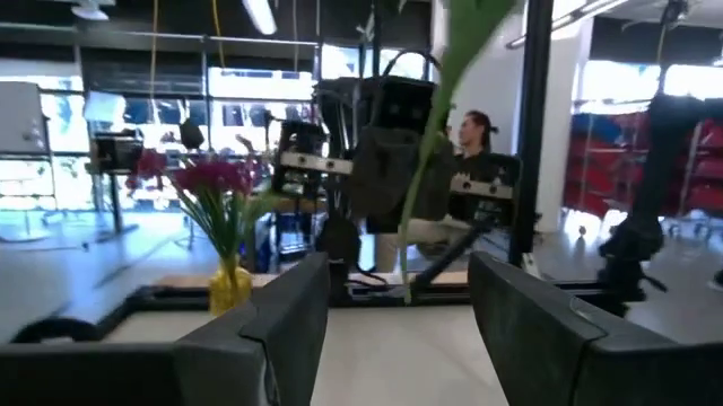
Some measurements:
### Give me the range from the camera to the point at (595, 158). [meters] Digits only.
4.01

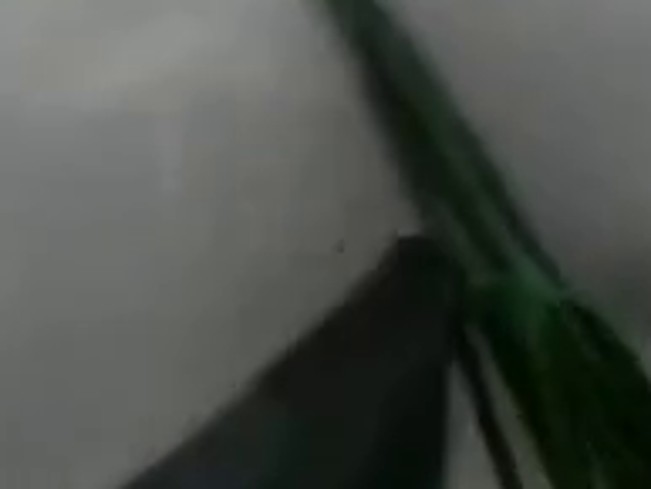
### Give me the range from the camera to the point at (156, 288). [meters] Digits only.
0.10

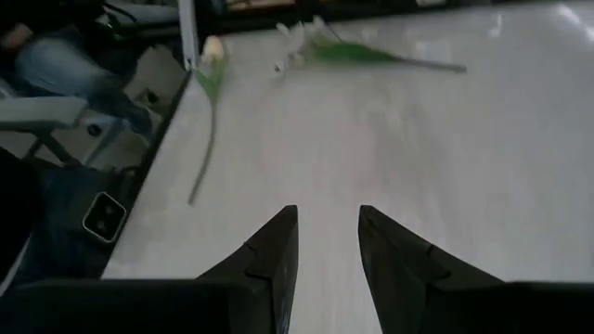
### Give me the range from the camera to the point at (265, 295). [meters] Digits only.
0.05

